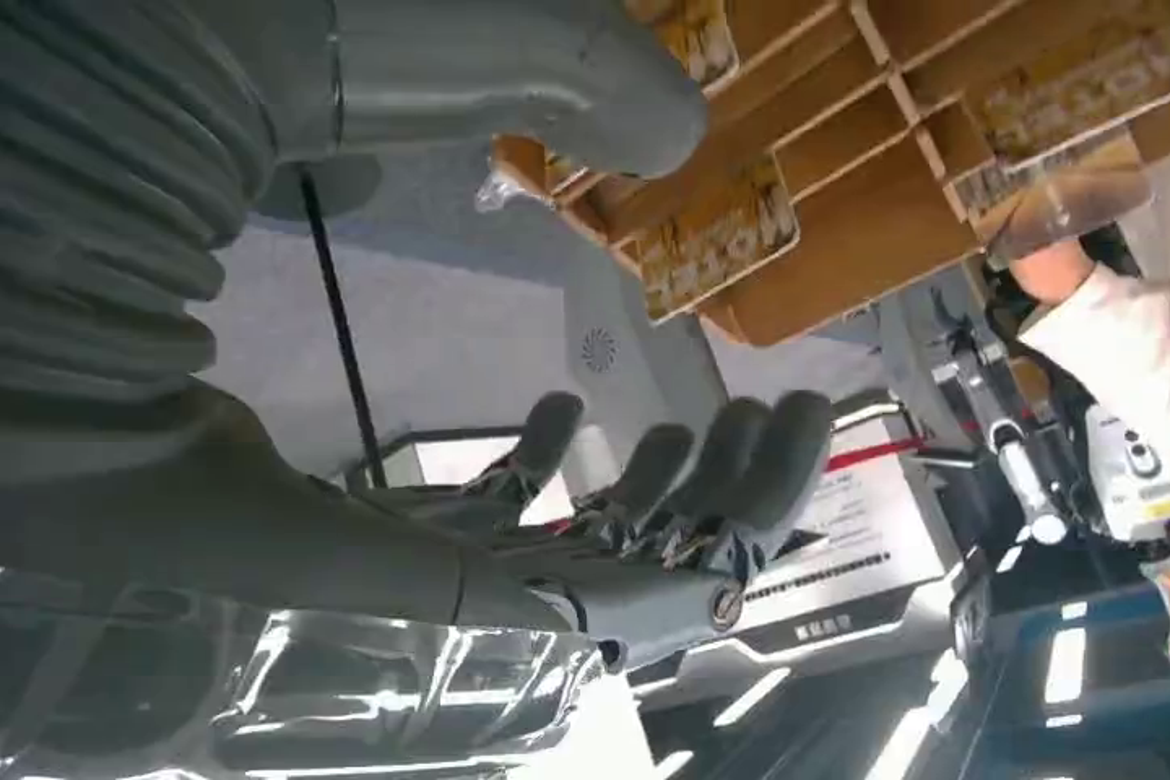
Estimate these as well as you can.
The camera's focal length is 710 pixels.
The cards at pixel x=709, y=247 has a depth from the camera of 22.0cm.
